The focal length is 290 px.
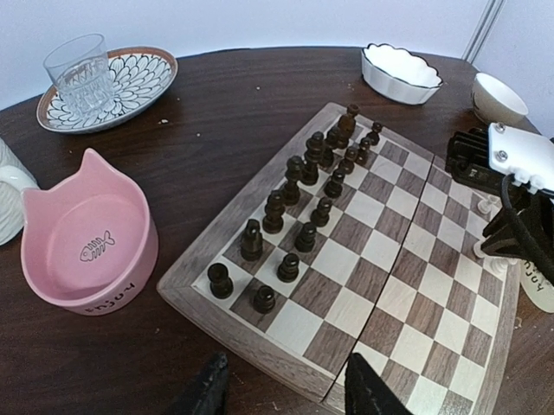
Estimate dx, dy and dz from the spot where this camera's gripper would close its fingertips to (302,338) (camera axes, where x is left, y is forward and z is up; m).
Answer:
(-0.011, 0.095, -0.031)

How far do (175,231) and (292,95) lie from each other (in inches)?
9.74

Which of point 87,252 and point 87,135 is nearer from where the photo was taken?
point 87,252

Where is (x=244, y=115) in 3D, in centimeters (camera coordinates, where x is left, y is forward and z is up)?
(5.0, 34.5, 12.5)

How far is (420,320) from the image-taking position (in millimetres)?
202

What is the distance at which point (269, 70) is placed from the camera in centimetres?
41.6

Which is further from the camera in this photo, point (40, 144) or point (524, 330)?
point (40, 144)

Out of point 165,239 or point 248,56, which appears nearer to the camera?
point 165,239

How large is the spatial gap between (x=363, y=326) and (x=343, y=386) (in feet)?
0.15

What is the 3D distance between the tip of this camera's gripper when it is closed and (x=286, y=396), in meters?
0.12

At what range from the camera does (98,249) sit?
0.22 metres

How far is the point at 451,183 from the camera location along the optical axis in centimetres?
28.8

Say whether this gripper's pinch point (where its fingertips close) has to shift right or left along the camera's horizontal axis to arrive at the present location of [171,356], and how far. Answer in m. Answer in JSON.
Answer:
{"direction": "left", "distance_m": 0.086}

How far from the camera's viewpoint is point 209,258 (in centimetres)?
21.3

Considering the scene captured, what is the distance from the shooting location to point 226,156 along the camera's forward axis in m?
0.30

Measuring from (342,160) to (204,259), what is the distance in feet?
0.51

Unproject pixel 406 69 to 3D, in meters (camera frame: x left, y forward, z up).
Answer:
(-0.216, 0.444, 0.260)

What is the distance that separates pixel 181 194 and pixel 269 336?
16.2 cm

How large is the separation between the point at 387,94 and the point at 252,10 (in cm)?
27.3

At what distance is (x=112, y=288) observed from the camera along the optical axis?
176 mm

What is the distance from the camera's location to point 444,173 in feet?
0.97

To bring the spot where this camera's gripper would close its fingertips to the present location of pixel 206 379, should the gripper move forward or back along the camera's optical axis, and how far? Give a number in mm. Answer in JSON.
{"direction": "back", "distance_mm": 21}

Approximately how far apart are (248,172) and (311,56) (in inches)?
11.81

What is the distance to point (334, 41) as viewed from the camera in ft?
1.70

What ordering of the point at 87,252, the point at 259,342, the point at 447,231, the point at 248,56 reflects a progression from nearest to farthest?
the point at 259,342
the point at 87,252
the point at 447,231
the point at 248,56

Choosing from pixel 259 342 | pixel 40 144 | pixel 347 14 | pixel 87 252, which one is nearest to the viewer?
pixel 259 342

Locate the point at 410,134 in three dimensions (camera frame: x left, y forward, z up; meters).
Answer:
(-0.173, 0.367, 0.112)
